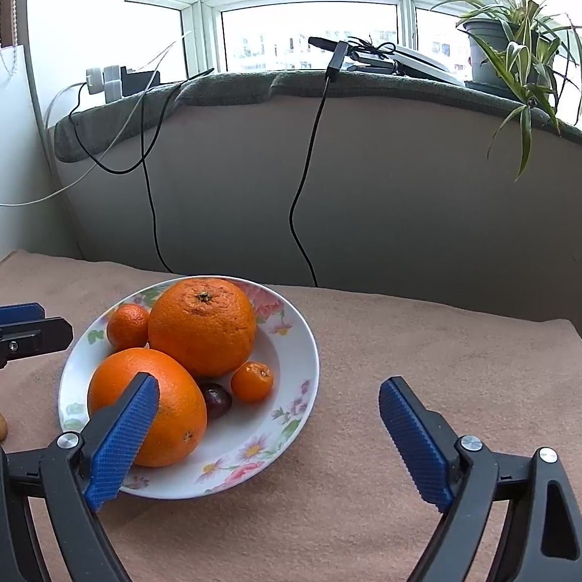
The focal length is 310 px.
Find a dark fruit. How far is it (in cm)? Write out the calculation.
Position in the image: (219, 399)
Opposite edges: (213, 382), (222, 416)
Apparent size = sqrt((222 - 213)^2 + (416 - 382)^2) = 35 px
Physical size: about 2.2 cm
Distance from the camera = focal length * physical size / apparent size = 310 * 2.2 / 35 = 19.5 cm
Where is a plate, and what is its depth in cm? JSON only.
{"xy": [241, 443], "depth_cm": 16.0}
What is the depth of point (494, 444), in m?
0.146
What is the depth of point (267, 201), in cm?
38.8
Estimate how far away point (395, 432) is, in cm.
9.2
